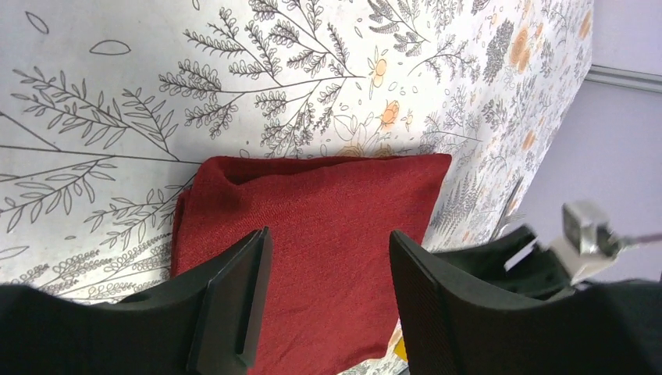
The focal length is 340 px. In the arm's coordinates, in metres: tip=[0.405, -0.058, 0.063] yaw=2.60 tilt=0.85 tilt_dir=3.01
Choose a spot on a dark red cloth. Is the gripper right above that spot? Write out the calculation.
Dark red cloth: pixel (329, 202)
Spot straight below the gripper: (256, 188)
Gap right in the image ~ 0.055 m
Gap up in the image ~ -0.036 m
Image right, in the arm's axes = (cos(yaw), sin(yaw)) = (cos(2.60), sin(2.60)) = (-0.857, 0.516)
Image up, in the arm's axes = (-sin(yaw), cos(yaw)) = (-0.516, -0.857)
Move = gap right * image right + gap up * image up = 0.055 * (-0.857, 0.516) + (-0.036) * (-0.516, -0.857) = (-0.029, 0.059) m
Target = tip + move = (0.405, -0.058) + (-0.029, 0.059) = (0.376, 0.001) m
Distance to move = sqrt((-0.029)**2 + 0.059**2) = 0.066 m
Lined up (within 0.02 m)? 0.066 >= 0.02, so no
